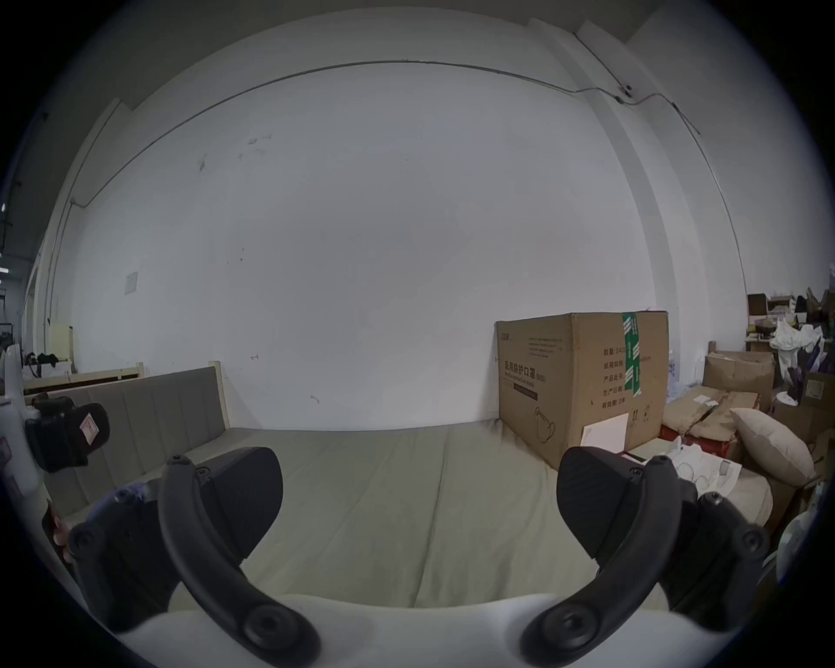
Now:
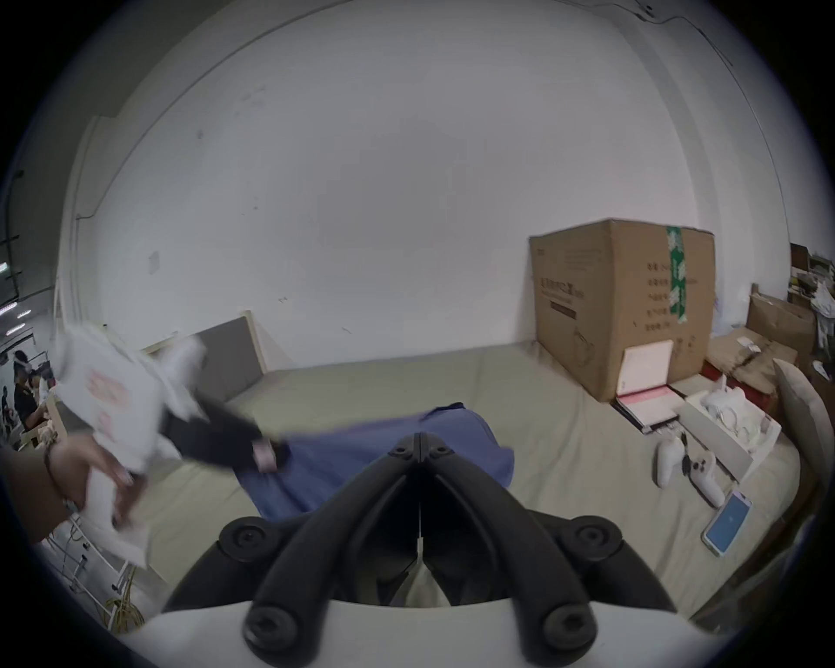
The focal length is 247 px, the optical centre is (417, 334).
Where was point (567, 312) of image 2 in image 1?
[529, 393]
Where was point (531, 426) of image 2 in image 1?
[497, 500]
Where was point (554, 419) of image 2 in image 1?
[518, 492]
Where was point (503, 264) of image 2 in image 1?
[470, 347]
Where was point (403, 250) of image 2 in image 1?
[377, 327]
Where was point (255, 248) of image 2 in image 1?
[234, 300]
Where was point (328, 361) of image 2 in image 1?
[292, 426]
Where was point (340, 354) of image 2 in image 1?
[306, 421]
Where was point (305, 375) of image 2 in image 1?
[269, 437]
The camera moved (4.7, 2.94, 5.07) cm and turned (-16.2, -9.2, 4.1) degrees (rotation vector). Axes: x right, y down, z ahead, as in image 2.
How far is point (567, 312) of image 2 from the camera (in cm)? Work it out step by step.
Match in image 1: (529, 393)
Lens distortion: too large to triangulate
Depth ≈ 75.0 cm
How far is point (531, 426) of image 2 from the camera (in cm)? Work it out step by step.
Match in image 1: (497, 500)
Lens distortion: too large to triangulate
Depth ≈ 53.9 cm
